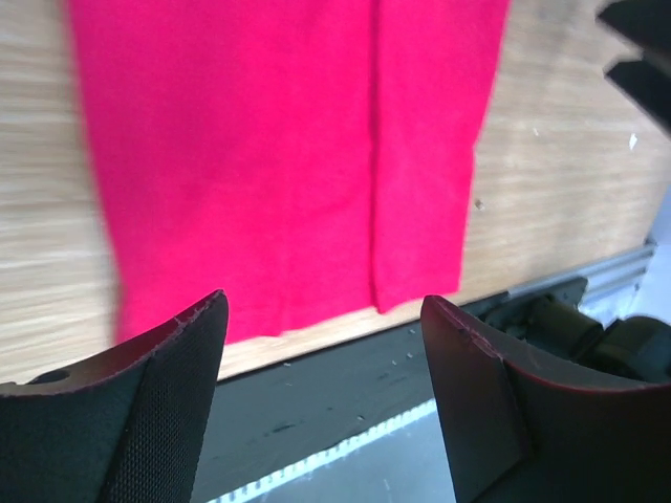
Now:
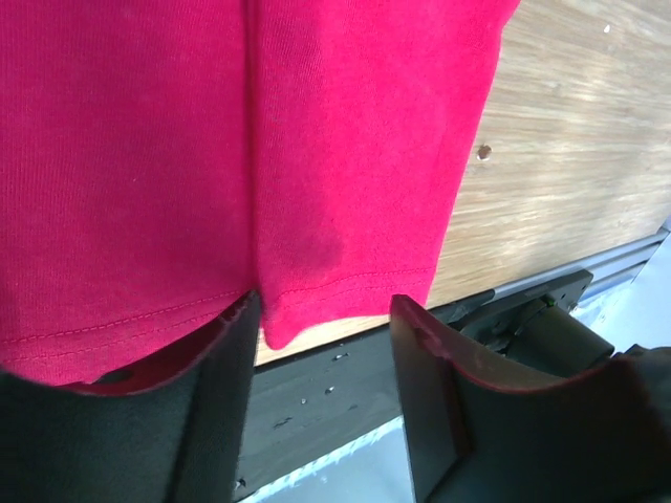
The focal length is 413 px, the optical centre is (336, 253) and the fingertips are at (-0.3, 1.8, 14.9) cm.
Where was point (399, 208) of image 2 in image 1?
[436, 239]
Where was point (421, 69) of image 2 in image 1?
[440, 173]
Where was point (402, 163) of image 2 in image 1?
[435, 215]
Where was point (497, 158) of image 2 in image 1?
[488, 207]
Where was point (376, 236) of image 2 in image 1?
[426, 254]
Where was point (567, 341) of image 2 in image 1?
[570, 325]
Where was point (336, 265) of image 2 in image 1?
[409, 270]
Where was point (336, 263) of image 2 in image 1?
[409, 268]
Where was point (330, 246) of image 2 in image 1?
[406, 259]
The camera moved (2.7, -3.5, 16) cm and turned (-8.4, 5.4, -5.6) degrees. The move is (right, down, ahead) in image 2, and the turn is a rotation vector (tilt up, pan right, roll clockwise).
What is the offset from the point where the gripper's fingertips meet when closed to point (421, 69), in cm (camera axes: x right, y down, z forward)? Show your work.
In image 1: (440, 173)
Lens distortion: small
With the camera's turn undone = (440, 173) rotated by (8.4, -5.4, 5.6) degrees = (413, 119)
Disparity in y = 119 - 69 = 50 px
Pixels from centre = 119 - 253 = -134 px
Depth = (focal length * move down - pixels from centre * move ahead) / disparity = (413 * (-3.5) - (-134) * 16) / 50 = (-1445.5 - (-2144)) / 50 = 698.5 / 50 = 14.0 cm
Right of the camera = (x - centre x) * depth / focal length = (421 - 336) * 14.0 / 413 = 2.9 cm
Down from the camera = (y - centre y) * depth / focal length = (69 - 253) * 14.0 / 413 = -6.2 cm
From the fingertips = (right, down, depth) - fingertips = (2.9, -6.2, 14.0) - (-0.3, 1.8, 14.9) = (3.2, -8.0, -0.9) cm
Is that point where the fingertips would close? no
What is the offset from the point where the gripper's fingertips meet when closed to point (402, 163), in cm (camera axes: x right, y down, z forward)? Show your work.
In image 1: (435, 215)
Lens distortion: small
With the camera's turn undone = (435, 215) rotated by (8.4, -5.4, 5.6) degrees = (403, 162)
Disparity in x = 403 - 402 = 1 px, too small to triangulate
Estimated depth ≈ 14.9 cm
Right of the camera = (x - centre x) * depth / focal length = (402 - 336) * 14.9 / 413 = 2.4 cm
Down from the camera = (y - centre y) * depth / focal length = (163 - 253) * 14.9 / 413 = -3.2 cm
From the fingertips = (right, down, depth) - fingertips = (2.4, -3.2, 14.9) - (-0.3, 1.8, 14.9) = (2.7, -5.0, 0.0) cm
Is that point where the fingertips would close? no
